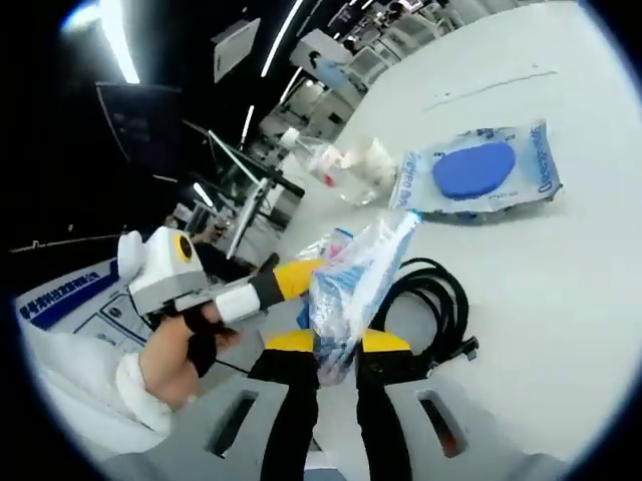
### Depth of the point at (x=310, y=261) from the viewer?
~7.0 inches

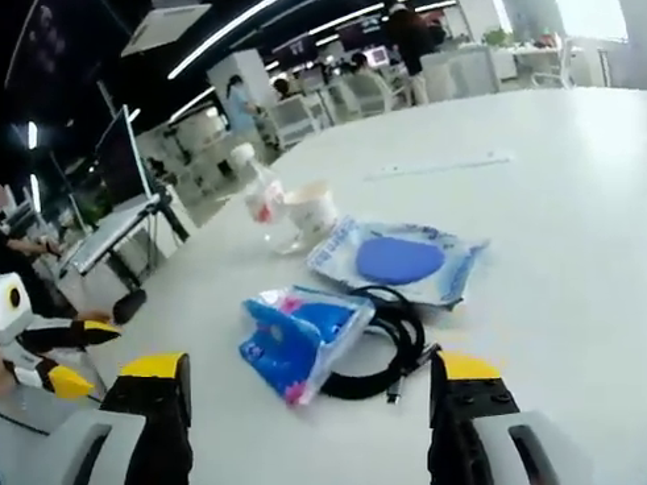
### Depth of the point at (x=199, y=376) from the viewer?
~11.1 inches

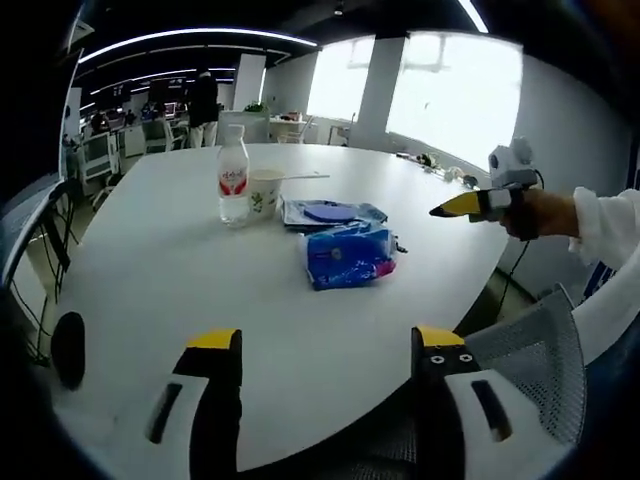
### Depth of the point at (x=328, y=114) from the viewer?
~142.4 inches

